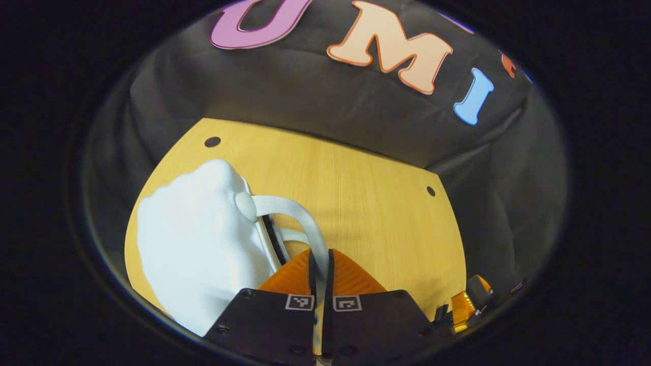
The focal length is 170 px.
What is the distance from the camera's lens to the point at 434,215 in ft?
1.62

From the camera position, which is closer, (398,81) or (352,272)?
(352,272)

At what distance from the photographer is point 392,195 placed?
48.6cm

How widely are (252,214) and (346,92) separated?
43.3cm

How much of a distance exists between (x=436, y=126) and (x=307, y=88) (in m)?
0.46

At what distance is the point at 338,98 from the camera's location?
0.41 m

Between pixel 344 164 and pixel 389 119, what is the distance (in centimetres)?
22.6

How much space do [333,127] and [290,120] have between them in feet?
0.48

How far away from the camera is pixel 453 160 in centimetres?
56.5

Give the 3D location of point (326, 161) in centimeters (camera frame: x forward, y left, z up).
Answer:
(49.1, -0.5, 8.4)

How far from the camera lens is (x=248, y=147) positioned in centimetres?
43.7

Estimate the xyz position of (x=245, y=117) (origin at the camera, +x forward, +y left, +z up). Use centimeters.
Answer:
(47.5, 27.8, 27.2)

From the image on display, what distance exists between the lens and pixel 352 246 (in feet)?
1.13

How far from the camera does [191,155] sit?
1.179 ft

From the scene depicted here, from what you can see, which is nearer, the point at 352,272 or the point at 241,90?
the point at 352,272

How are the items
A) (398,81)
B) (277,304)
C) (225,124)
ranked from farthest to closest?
(225,124)
(398,81)
(277,304)

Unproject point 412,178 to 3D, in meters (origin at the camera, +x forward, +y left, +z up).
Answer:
(0.579, -0.344, 0.033)

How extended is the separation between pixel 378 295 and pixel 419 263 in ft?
1.38

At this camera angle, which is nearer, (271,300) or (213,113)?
(271,300)

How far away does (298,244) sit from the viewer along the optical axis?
11.64 inches

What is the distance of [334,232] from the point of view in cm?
35.5

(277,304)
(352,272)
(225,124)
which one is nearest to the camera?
(277,304)

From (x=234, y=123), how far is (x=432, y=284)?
89.6cm
